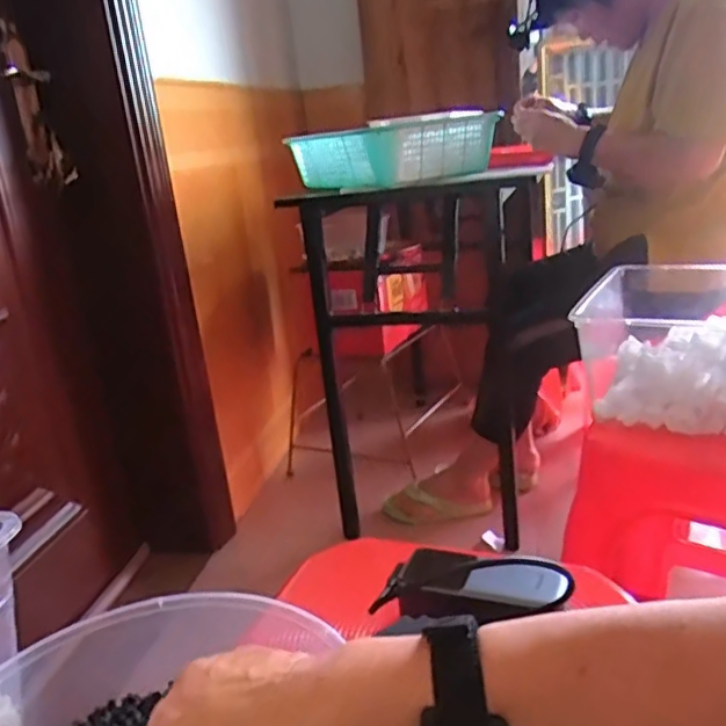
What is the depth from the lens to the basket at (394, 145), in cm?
137.8
